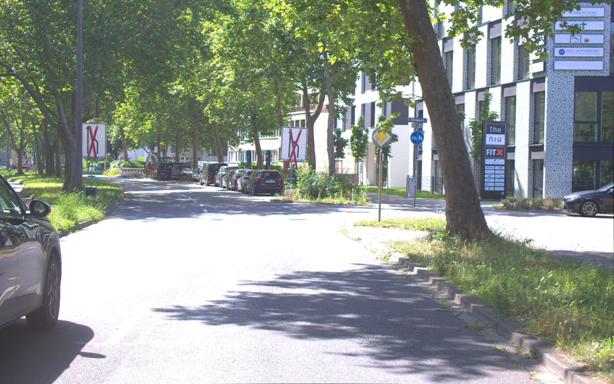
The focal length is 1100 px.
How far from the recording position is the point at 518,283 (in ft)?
45.8

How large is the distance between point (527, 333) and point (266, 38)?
57811 mm

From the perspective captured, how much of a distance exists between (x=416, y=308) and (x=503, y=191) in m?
41.2

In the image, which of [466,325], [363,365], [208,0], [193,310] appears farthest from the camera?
[208,0]

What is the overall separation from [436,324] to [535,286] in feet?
9.60

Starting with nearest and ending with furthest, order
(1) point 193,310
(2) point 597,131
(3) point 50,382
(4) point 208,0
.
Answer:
1. (3) point 50,382
2. (1) point 193,310
3. (4) point 208,0
4. (2) point 597,131

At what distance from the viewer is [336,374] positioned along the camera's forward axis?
844cm

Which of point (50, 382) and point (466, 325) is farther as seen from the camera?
point (466, 325)

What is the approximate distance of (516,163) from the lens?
62.7 m

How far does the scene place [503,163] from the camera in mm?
52917

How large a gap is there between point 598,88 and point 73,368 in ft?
166

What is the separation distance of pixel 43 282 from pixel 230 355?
188 cm

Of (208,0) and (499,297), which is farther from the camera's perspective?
(208,0)

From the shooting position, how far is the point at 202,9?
51.5m

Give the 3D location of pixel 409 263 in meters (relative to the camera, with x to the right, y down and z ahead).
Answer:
(1.76, 1.26, 18.45)

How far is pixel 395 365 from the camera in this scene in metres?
8.84

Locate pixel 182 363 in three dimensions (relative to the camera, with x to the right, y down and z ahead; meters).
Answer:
(-1.00, 1.42, 8.92)

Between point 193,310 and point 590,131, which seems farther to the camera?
point 590,131

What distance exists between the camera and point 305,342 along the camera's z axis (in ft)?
32.8

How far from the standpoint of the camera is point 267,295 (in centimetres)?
1381

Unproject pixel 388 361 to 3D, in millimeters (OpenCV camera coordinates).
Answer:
(701, 1435, 9166)

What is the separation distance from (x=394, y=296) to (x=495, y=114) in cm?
4373

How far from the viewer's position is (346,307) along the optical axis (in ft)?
41.2
